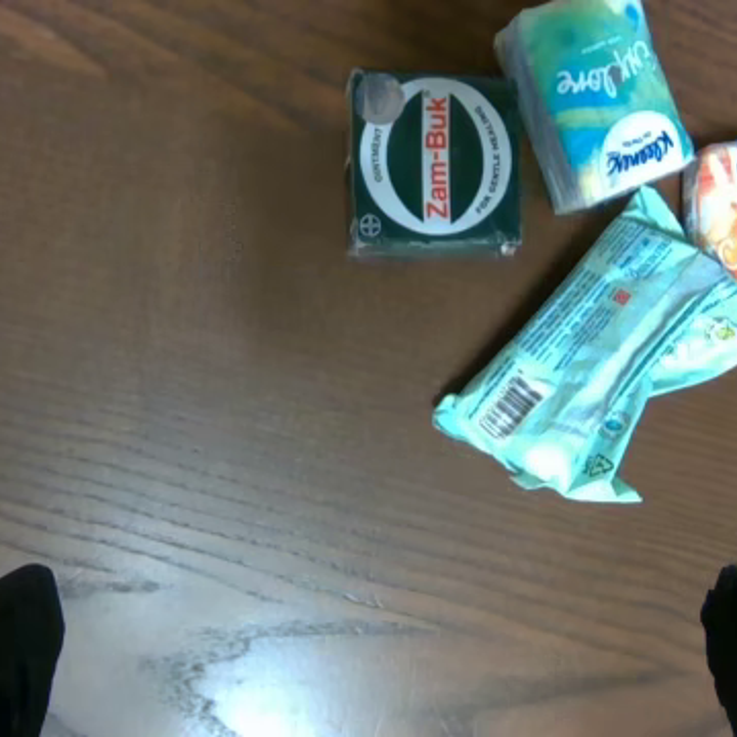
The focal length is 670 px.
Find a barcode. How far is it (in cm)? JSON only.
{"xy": [523, 398], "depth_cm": 24.4}
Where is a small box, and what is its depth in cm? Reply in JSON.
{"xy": [437, 121], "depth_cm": 23.8}
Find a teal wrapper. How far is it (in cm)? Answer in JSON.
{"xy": [649, 324], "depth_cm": 24.1}
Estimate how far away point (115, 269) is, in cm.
24.8
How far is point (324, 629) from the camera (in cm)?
26.3
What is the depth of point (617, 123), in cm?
23.8
